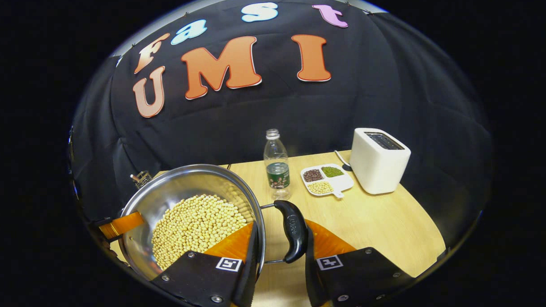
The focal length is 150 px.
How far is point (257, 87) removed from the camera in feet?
1.78

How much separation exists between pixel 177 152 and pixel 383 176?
887mm

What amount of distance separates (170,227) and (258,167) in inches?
17.67

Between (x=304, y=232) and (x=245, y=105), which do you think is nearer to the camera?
(x=304, y=232)

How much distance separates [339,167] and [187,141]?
27.33 inches

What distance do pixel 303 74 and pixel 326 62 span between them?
144 mm

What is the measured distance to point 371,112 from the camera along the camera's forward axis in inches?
23.50

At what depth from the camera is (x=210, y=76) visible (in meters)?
0.49

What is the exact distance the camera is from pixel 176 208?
0.20 metres

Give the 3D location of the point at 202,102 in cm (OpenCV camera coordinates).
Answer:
(-31.4, -26.1, 54.5)

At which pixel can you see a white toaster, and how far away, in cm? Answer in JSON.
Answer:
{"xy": [379, 160], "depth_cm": 28.8}

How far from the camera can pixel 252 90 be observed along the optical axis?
0.55 meters

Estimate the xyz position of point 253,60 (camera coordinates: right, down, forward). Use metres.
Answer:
(-0.087, -0.447, 0.481)

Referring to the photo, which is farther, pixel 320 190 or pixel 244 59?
pixel 244 59

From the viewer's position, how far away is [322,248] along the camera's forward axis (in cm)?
7.6

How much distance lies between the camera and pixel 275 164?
0.33m

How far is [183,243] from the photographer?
140 mm

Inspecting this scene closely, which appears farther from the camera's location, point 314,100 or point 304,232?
point 314,100

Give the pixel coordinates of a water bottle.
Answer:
(276,164)
